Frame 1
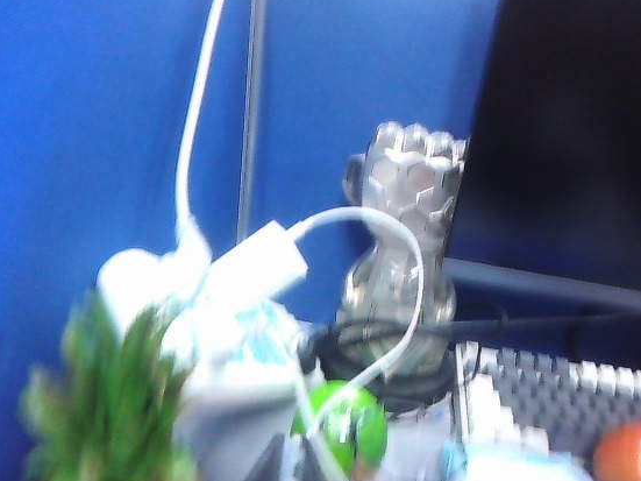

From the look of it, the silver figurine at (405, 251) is 19.8 in from the camera.
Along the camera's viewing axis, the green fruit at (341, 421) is 16.7 in out.
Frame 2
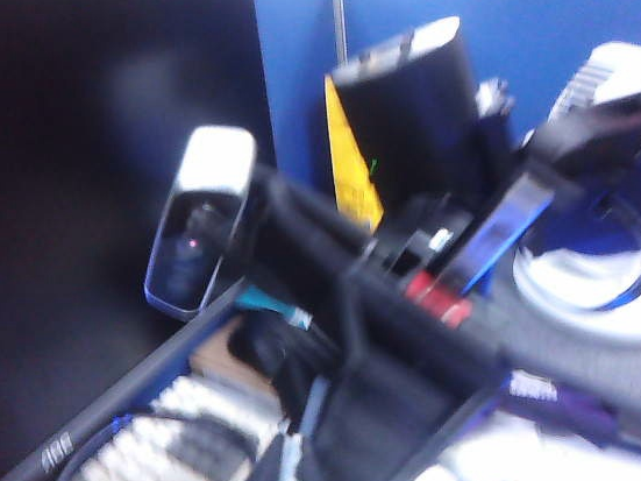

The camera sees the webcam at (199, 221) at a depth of 7.2 in.
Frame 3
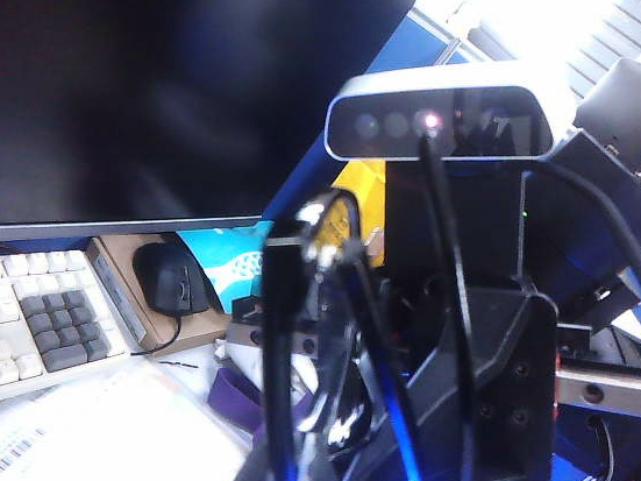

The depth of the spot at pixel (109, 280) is 25.3 in.
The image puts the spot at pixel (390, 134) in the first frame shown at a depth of 19.6 in.
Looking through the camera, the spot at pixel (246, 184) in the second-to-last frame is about 6.7 in away.
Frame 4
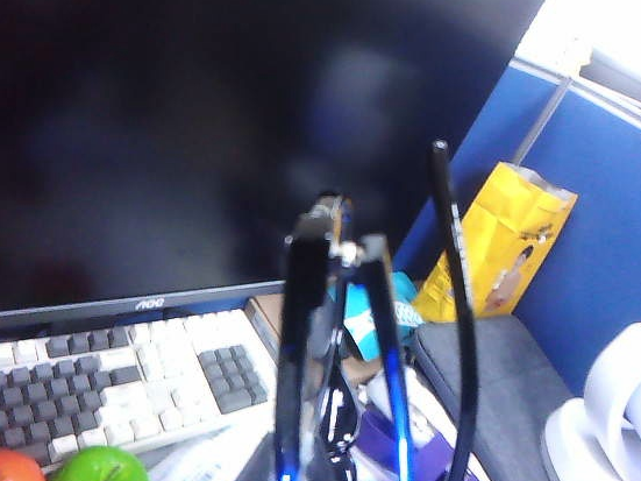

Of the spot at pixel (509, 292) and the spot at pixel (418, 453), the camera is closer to the spot at pixel (418, 453).
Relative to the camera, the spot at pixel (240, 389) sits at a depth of 23.4 in.
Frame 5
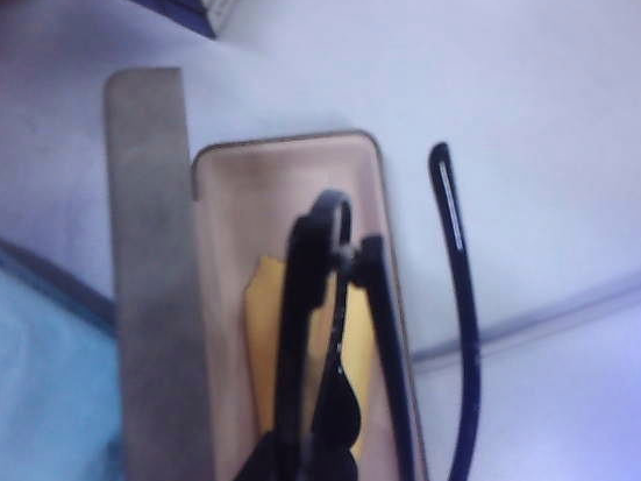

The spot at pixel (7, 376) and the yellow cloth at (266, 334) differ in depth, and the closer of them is the spot at pixel (7, 376).
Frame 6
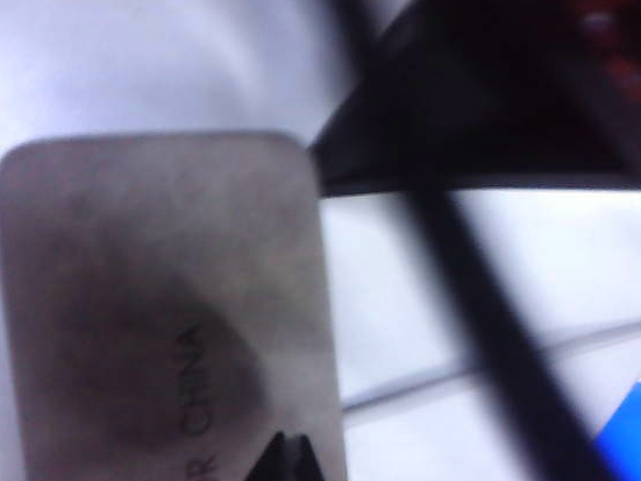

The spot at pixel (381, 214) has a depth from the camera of 6.4 in.
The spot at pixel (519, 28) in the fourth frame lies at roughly 18.9 in from the camera.
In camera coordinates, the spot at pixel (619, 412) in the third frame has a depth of 6.2 in.
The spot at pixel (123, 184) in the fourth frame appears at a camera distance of 14.3 in.
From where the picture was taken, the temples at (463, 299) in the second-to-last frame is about 7.4 in away.
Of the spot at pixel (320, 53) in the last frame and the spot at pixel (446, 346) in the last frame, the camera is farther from the spot at pixel (446, 346) in the last frame.
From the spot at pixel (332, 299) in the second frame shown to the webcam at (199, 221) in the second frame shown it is 2.1 in.
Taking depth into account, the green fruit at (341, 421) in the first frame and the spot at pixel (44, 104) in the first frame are 12.0 in apart.
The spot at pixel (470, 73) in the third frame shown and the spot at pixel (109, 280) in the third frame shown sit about 22.8 in from each other.
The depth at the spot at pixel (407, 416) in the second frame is 6.2 in.
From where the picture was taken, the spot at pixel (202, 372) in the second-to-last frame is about 4.3 in away.
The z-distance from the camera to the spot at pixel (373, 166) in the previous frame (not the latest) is 7.6 in.
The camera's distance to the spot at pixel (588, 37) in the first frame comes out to 14.8 in.
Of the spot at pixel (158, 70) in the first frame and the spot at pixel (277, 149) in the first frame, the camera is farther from the spot at pixel (277, 149) in the first frame.
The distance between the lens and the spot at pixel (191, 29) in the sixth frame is 5.4 in.
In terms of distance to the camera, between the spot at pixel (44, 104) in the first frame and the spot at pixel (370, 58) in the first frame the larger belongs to the spot at pixel (370, 58) in the first frame.
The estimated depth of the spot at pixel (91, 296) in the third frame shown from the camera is 21.9 in.
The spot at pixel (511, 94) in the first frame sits 15.7 in from the camera.
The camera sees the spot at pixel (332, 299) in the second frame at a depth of 6.8 in.
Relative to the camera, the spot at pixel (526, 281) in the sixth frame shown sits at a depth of 7.3 in.
